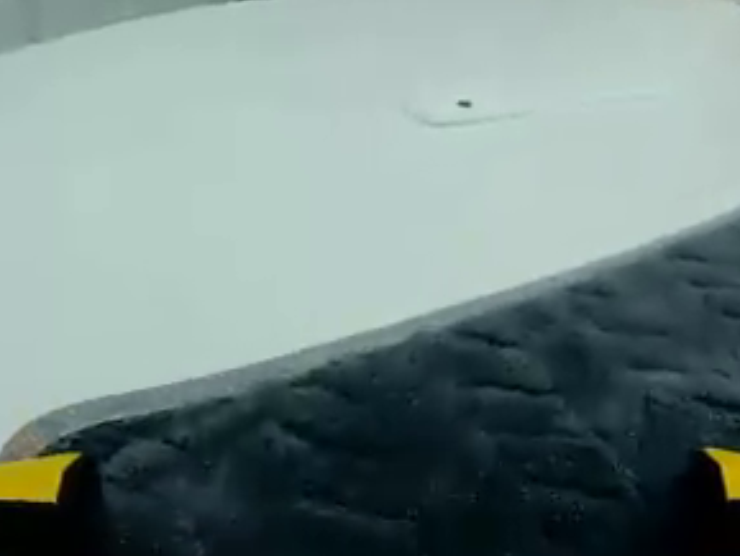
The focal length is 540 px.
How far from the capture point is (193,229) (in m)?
0.21

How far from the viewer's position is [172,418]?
0.358 feet

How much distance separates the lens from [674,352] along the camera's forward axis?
11.6cm

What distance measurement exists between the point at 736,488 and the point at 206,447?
0.10m

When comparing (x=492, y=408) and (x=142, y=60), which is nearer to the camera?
(x=492, y=408)

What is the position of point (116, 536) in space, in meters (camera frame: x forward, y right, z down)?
(0.085, -0.047, 0.049)

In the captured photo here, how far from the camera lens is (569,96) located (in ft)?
1.08

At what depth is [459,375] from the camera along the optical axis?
0.12 metres

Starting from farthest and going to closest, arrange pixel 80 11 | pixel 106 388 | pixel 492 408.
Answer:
1. pixel 80 11
2. pixel 106 388
3. pixel 492 408

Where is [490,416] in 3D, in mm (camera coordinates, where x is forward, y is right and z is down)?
(109, 25, 29)

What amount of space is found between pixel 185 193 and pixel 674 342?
20.5cm

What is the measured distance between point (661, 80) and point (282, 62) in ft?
1.01

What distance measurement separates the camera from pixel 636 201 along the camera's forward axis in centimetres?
21.4

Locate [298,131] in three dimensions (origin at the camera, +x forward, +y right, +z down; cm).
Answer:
(28.6, -3.9, -7.9)

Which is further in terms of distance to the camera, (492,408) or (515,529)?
(492,408)

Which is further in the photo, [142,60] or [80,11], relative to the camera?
[80,11]

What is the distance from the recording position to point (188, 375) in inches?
5.80

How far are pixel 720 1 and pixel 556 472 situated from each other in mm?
1291

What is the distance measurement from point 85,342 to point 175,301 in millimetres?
34

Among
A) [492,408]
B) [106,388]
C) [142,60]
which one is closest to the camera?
[492,408]

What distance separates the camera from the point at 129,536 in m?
0.09

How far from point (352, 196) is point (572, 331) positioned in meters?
0.12

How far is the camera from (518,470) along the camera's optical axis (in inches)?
3.85
